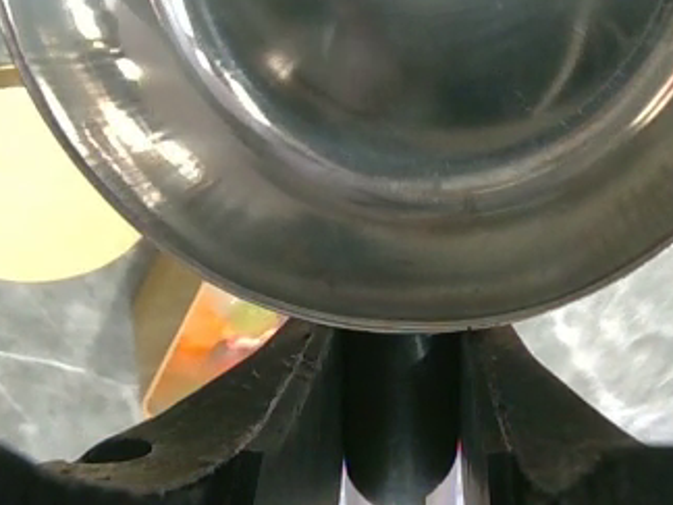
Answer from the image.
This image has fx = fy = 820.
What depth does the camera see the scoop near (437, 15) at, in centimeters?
13 cm
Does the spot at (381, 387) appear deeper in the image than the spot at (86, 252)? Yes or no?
no
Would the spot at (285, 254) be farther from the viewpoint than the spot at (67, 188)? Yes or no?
no
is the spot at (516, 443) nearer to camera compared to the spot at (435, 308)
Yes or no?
yes
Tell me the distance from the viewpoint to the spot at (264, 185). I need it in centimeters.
12 cm
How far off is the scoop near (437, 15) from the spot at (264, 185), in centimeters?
4 cm
